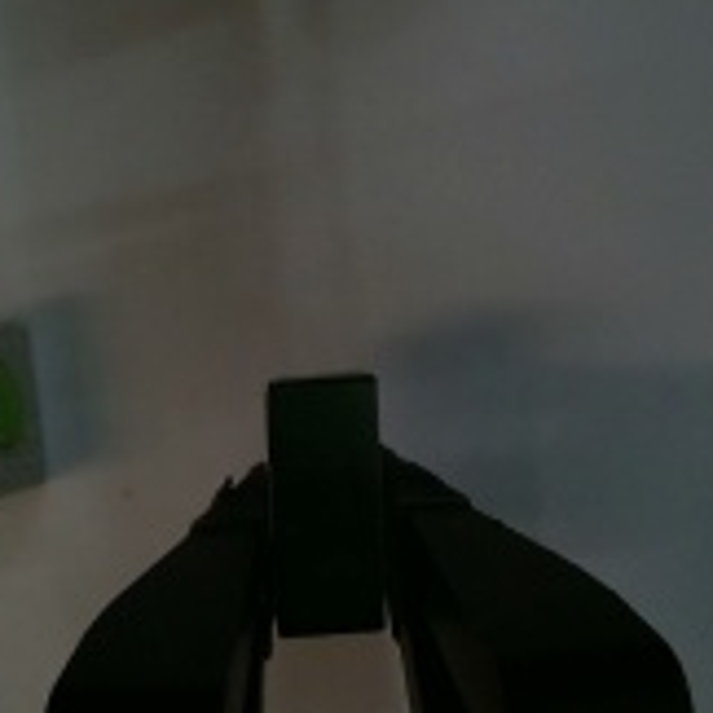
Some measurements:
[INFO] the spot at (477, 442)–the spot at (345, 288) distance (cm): 4.7
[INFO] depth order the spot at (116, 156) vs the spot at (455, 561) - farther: spot at (116, 156)
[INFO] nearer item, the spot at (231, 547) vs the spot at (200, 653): spot at (200, 653)
